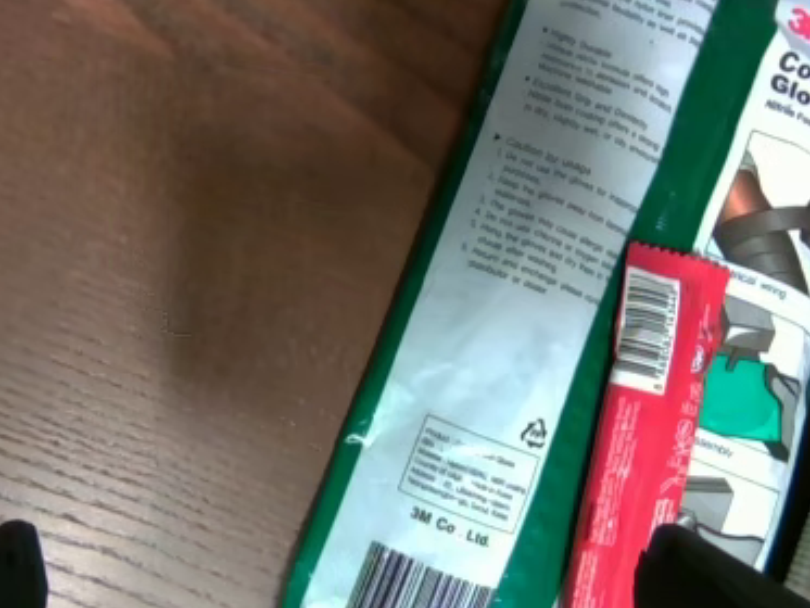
* **side offset from the jaws to the white barcode label at (650,289) (cm):** 8.7 right
* **remaining fingertip advance to the white barcode label at (650,289) (cm):** 10.7
